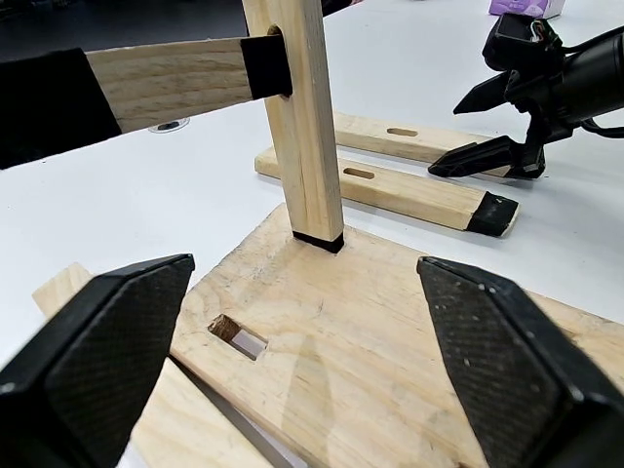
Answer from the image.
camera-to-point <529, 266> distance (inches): 9
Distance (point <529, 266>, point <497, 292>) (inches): 8
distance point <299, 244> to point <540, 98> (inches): 9
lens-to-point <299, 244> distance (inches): 8
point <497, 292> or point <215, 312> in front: point <497, 292>
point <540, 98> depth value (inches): 9
